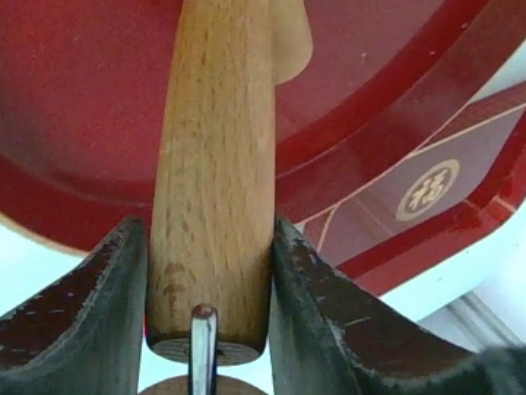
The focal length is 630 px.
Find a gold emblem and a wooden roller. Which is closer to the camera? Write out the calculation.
Gold emblem: pixel (434, 183), depth: about 43.1 cm
Wooden roller: pixel (211, 237), depth: about 11.8 cm
Compare the depths: 11.8 < 43.1
Answer: wooden roller
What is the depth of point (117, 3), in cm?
19.8
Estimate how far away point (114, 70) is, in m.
0.215
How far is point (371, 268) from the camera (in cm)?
46.8
